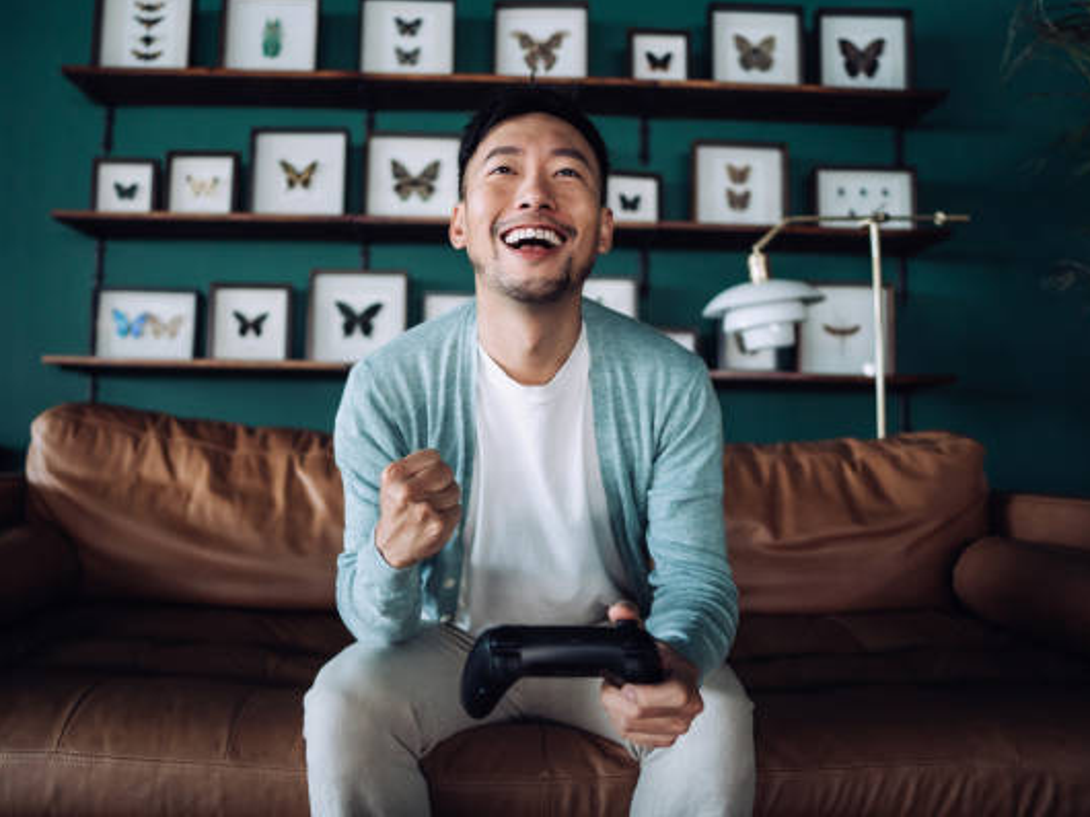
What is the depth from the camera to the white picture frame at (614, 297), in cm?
258.4
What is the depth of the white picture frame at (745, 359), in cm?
256.6
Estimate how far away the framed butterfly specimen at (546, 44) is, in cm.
260.9
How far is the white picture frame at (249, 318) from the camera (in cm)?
258.6
